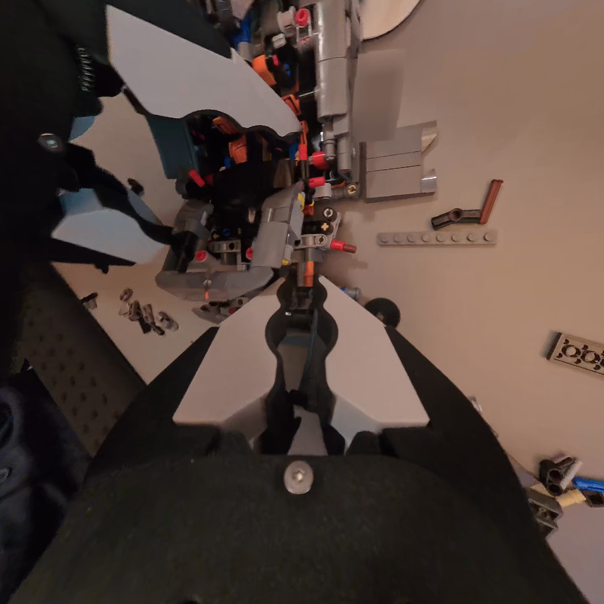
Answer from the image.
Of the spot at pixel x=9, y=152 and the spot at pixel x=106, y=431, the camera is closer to the spot at pixel x=9, y=152.
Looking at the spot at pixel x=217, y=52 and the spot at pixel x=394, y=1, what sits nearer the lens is the spot at pixel x=217, y=52.
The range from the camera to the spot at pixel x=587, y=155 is one hundred twenty-nine millimetres.
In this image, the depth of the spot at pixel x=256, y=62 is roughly one hundred twenty-eight millimetres.
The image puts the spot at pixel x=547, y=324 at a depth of one hundred thirty-nine millimetres.
